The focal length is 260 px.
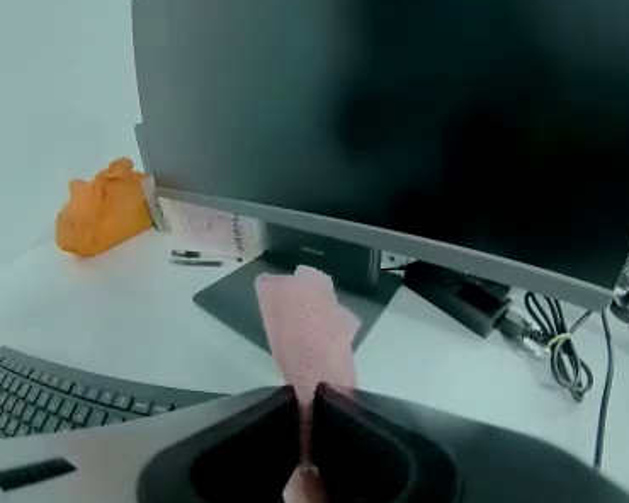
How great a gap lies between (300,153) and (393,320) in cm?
20.0

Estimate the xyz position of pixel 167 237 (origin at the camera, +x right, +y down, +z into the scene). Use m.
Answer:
(-0.317, -0.034, 0.510)

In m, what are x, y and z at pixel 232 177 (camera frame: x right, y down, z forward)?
(-0.085, -0.077, 0.254)

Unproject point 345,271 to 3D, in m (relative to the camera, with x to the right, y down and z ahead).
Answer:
(0.038, 0.023, 0.304)

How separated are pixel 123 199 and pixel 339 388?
0.618 m

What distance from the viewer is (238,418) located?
0.233 feet

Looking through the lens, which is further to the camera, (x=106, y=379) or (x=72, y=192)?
(x=72, y=192)

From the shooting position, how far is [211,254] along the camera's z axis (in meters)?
0.426

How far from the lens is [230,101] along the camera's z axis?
0.217 metres

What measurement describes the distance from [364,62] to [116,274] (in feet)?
1.554

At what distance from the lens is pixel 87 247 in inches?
17.02

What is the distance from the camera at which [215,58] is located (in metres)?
0.207

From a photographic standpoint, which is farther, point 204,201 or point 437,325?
point 204,201

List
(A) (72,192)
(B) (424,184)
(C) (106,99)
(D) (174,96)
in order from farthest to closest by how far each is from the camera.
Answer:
(C) (106,99)
(A) (72,192)
(D) (174,96)
(B) (424,184)

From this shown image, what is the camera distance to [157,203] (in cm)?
49.8

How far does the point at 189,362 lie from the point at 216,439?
0.670 feet

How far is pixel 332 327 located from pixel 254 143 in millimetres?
185

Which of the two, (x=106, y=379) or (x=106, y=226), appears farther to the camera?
(x=106, y=226)

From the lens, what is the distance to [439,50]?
0.386 ft

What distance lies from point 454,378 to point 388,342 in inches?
2.85

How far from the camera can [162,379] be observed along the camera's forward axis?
0.208 metres

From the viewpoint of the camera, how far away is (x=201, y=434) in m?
0.060

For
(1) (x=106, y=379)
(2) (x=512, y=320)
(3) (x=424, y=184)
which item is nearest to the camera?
(3) (x=424, y=184)
